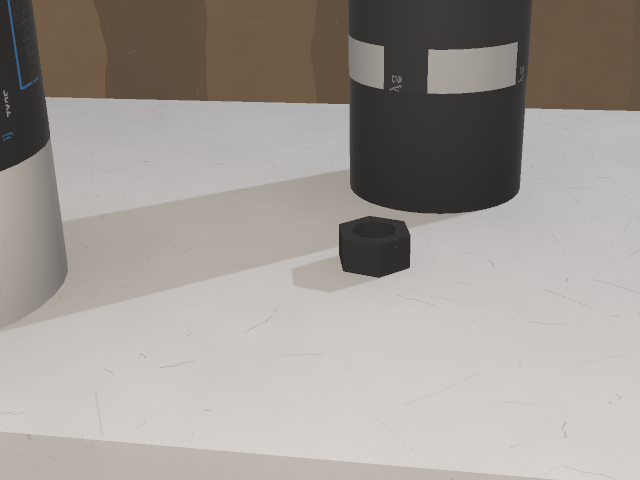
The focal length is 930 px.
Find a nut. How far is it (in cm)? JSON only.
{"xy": [374, 250], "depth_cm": 25.8}
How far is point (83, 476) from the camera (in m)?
0.196
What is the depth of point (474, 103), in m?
0.293
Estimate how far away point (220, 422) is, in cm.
19.7
